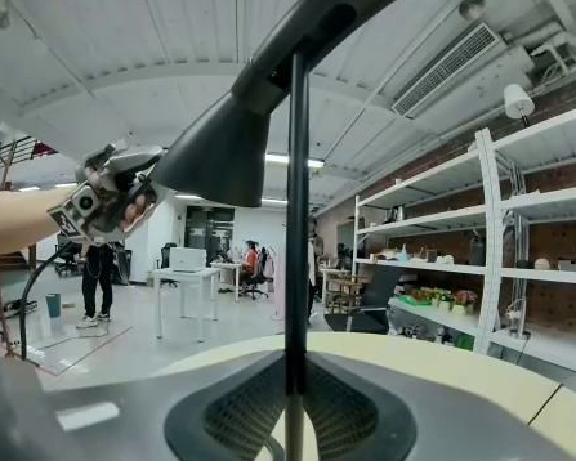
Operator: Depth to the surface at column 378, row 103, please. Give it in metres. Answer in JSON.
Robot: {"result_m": 1.87}
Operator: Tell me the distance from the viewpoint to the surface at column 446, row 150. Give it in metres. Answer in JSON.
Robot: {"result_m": 1.90}
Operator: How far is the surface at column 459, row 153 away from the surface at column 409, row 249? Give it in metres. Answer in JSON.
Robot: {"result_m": 1.34}
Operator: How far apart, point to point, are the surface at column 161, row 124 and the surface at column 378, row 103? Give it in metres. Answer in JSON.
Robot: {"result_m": 2.98}
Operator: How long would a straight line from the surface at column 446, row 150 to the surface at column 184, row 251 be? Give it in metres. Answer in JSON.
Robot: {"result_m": 3.21}
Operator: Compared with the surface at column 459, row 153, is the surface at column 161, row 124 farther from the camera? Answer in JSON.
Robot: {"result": true}
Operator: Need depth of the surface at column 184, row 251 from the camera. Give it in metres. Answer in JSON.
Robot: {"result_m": 1.95}
